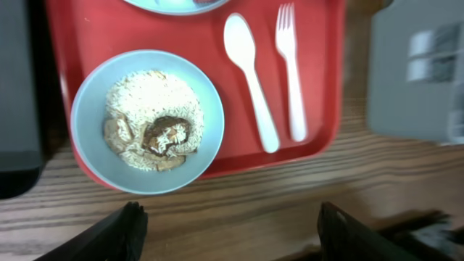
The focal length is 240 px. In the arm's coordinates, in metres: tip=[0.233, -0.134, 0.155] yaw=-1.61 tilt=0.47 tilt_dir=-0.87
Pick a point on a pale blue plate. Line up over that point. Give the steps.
Pale blue plate: at (133, 180)
Where the gripper would land: (178, 146)
Error right in the picture: about -0.042 m
Error up in the picture: about -0.027 m
Picture right, in the arm's axes = (cos(yaw), sin(yaw)) = (cos(-1.61), sin(-1.61)) = (-0.039, -0.999)
Picture up, in the arm's axes = (-sin(yaw), cos(yaw)) = (0.999, -0.039)
Move = error right * picture right + error up * picture up = -0.042 * (-0.039, -0.999) + (-0.027) * (0.999, -0.039) = (-0.025, 0.043) m
New position = tip + move = (0.233, -0.134) + (-0.025, 0.043) = (0.208, -0.091) m
Length of the move = sqrt((-0.025)^2 + 0.043^2) = 0.050 m
Lined up already (within 0.02 m)? 0.050 >= 0.02, so no
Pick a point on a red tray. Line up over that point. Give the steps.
Red tray: at (102, 28)
Where the gripper would land: (178, 146)
Error right in the picture: about -0.062 m
Error up in the picture: about 0.107 m
Picture right, in the arm's axes = (cos(yaw), sin(yaw)) = (cos(-1.61), sin(-1.61)) = (-0.039, -0.999)
Picture up, in the arm's axes = (-sin(yaw), cos(yaw)) = (0.999, -0.039)
Move = error right * picture right + error up * picture up = -0.062 * (-0.039, -0.999) + 0.107 * (0.999, -0.039) = (0.109, 0.058) m
New position = tip + move = (0.233, -0.134) + (0.109, 0.058) = (0.342, -0.076) m
Length of the move = sqrt(0.109^2 + 0.058^2) = 0.123 m
Lined up already (within 0.02 m)? 0.123 >= 0.02, so no
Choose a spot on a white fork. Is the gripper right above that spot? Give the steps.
White fork: at (286, 35)
Where the gripper would land: (178, 146)
Error right in the picture: about 0.125 m
Error up in the picture: about 0.117 m
Picture right, in the arm's axes = (cos(yaw), sin(yaw)) = (cos(-1.61), sin(-1.61)) = (-0.039, -0.999)
Picture up, in the arm's axes = (-sin(yaw), cos(yaw)) = (0.999, -0.039)
Move = error right * picture right + error up * picture up = 0.125 * (-0.039, -0.999) + 0.117 * (0.999, -0.039) = (0.112, -0.129) m
New position = tip + move = (0.233, -0.134) + (0.112, -0.129) = (0.345, -0.263) m
Length of the move = sqrt(0.112^2 + (-0.129)^2) = 0.171 m
Lined up (within 0.02 m)? 0.171 >= 0.02, so no
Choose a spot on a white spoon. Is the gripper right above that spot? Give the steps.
White spoon: at (239, 42)
Where the gripper would land: (178, 146)
Error right in the picture: about 0.066 m
Error up in the picture: about 0.104 m
Picture right, in the arm's axes = (cos(yaw), sin(yaw)) = (cos(-1.61), sin(-1.61)) = (-0.039, -0.999)
Picture up, in the arm's axes = (-sin(yaw), cos(yaw)) = (0.999, -0.039)
Move = error right * picture right + error up * picture up = 0.066 * (-0.039, -0.999) + 0.104 * (0.999, -0.039) = (0.101, -0.070) m
New position = tip + move = (0.233, -0.134) + (0.101, -0.070) = (0.334, -0.204) m
Length of the move = sqrt(0.101^2 + (-0.070)^2) = 0.123 m
Lined up (within 0.02 m)? 0.123 >= 0.02, so no
